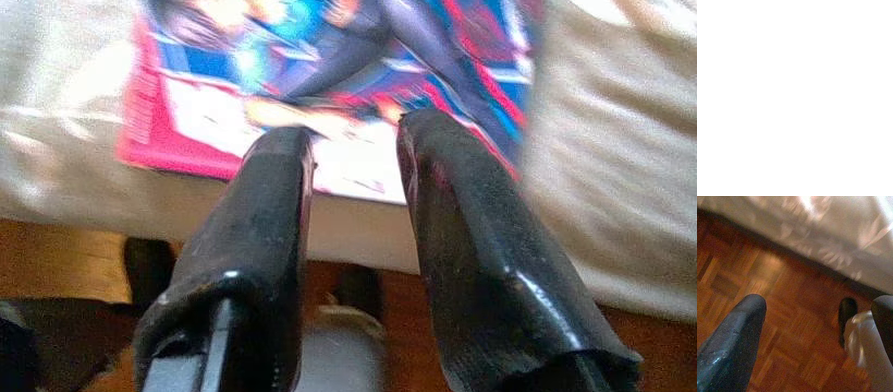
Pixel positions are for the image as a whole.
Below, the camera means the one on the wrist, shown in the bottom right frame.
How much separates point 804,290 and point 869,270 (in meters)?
0.38

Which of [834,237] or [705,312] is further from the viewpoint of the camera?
[705,312]

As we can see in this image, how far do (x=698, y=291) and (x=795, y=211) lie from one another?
676mm

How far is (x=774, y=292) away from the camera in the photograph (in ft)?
2.31

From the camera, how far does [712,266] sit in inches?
29.94

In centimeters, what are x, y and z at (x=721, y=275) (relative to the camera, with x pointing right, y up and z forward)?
(-32.5, 8.2, 74.9)

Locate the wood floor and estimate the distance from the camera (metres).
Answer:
[738,278], 0.732 metres

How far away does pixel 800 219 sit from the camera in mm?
278

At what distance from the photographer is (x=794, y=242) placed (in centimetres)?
36.5

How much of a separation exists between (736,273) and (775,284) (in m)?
0.18

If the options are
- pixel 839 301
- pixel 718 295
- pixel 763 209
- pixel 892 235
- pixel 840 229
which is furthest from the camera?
pixel 718 295

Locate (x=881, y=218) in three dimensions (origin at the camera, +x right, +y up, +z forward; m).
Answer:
(0.122, 0.107, 0.220)

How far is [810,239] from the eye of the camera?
1.068 feet

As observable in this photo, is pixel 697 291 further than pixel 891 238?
Yes

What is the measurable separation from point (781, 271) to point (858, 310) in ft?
1.17

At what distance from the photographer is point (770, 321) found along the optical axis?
71.3cm

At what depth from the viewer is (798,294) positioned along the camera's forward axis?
0.68 m

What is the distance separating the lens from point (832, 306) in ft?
2.15
